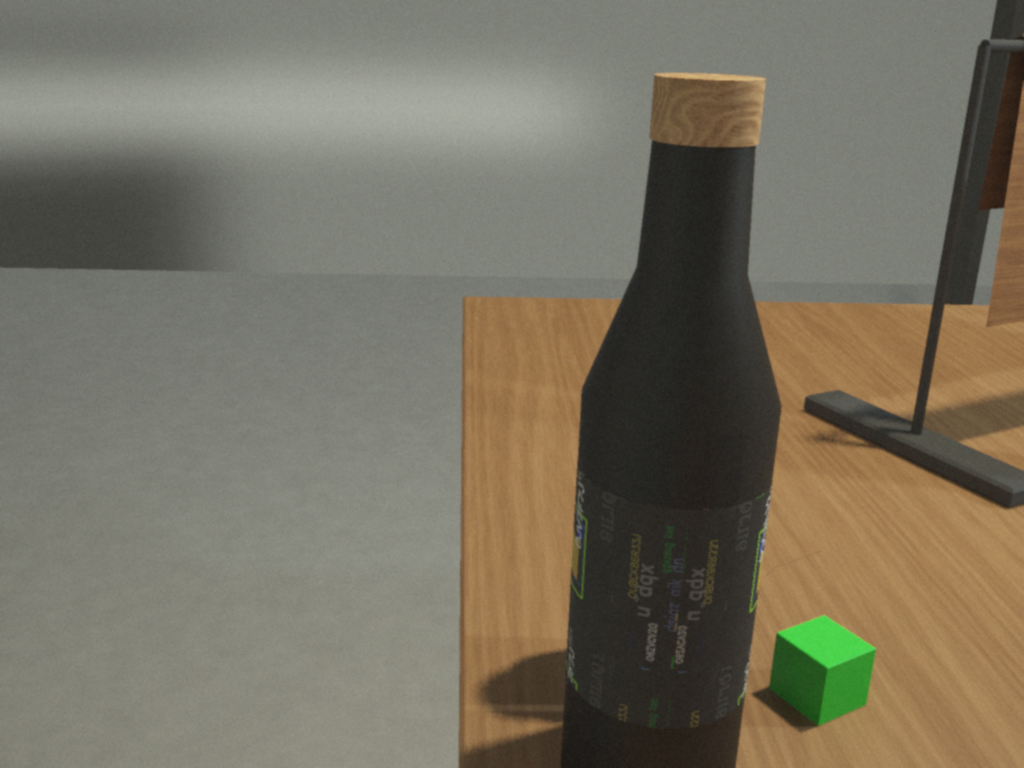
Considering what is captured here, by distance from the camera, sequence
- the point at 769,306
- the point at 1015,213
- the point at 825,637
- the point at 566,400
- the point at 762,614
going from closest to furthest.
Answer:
the point at 825,637
the point at 762,614
the point at 1015,213
the point at 566,400
the point at 769,306

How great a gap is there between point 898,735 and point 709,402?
179 millimetres

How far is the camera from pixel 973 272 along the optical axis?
2667 mm

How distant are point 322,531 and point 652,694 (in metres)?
2.182

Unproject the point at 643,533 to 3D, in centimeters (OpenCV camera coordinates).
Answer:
(3.8, 4.3, 29.5)

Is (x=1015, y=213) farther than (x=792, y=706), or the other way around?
(x=1015, y=213)

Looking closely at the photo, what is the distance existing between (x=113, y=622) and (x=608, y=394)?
1.990m

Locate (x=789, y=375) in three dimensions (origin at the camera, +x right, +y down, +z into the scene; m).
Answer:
(0.205, -0.006, 0.757)

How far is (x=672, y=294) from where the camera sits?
28.3 cm

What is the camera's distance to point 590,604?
1.034ft

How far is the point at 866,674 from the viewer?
15.18 inches

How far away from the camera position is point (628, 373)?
28.9 cm

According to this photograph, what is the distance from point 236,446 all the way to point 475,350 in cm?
222.2

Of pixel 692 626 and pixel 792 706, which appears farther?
pixel 792 706

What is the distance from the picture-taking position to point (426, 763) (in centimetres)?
168.6

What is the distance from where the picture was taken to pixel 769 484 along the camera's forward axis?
304 mm

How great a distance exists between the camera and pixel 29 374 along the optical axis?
337.4 cm

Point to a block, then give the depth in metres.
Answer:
(821, 669), 0.374 metres
